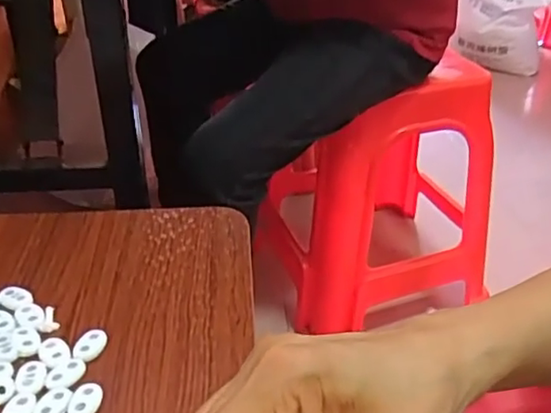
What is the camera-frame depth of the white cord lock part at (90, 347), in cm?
35.8
